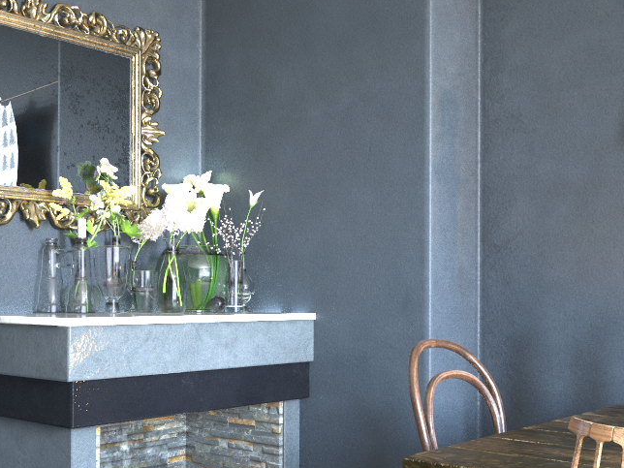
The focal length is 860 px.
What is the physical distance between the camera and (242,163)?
10.9ft

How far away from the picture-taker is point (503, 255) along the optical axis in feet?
9.49

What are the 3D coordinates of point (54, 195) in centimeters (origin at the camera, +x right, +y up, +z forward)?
(-84, 12, 286)

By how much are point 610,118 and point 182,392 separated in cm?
157

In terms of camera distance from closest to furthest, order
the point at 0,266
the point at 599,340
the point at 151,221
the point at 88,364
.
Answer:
the point at 88,364
the point at 599,340
the point at 0,266
the point at 151,221

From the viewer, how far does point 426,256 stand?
8.99 feet

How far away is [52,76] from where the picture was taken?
2.99 metres

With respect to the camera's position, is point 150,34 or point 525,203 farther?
point 150,34

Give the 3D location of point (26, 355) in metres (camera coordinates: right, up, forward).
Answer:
(-0.81, -0.34, 2.44)

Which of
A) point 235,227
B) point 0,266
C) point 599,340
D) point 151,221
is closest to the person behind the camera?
point 599,340

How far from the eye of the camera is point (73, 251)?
2838mm

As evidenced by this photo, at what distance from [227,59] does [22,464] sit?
1710mm

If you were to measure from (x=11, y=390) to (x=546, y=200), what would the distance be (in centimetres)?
177

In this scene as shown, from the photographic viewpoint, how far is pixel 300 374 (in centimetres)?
301

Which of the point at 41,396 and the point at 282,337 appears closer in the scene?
the point at 41,396

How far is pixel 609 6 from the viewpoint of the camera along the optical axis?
2.70 metres

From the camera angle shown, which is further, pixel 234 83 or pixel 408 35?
pixel 234 83

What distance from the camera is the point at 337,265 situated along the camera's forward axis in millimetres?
2985

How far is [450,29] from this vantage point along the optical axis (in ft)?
9.41

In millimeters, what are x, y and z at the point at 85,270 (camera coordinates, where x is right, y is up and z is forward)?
(-736, -122, 2829)

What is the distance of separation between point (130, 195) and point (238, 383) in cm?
79

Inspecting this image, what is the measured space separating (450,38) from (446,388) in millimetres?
1152

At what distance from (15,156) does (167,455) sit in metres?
1.22
